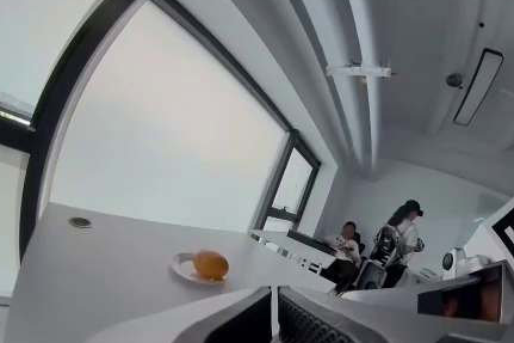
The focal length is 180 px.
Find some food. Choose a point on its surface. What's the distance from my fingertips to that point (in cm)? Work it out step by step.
Where the fingertips would meet: at (288, 279), depth ~ 11.0 cm
Food: at (211, 265), depth ~ 40.5 cm
Forward = object depth - fingertip depth = 40.5 - 11.0 = 29.5 cm
Right of the fingertips ~ -16.4 cm
Down from the fingertips ~ 11.4 cm
Straight-line distance = sqrt(forward**2 + right**2 + down**2) = sqrt(29.5**2 + (-16.4)**2 + 11.4**2) = 35.6 cm
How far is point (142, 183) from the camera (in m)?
0.86
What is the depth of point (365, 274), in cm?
167.1
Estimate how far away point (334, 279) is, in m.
2.08
